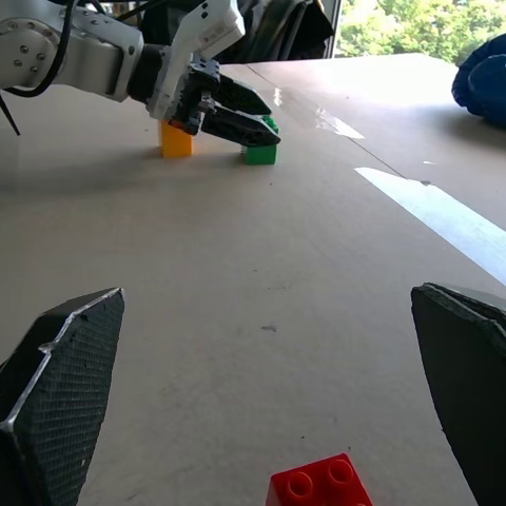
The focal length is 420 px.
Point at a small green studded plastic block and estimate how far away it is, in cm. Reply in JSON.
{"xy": [265, 155], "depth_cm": 40.9}
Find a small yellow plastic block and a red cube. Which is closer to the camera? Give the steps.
Small yellow plastic block: pixel (175, 141), depth ≈ 41.4 cm
Red cube: pixel (328, 482), depth ≈ 14.4 cm
Compare the depths: 14.4 < 41.4
Closer to the camera: red cube
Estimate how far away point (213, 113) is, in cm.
37.3
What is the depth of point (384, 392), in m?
0.215
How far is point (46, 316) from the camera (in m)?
0.078
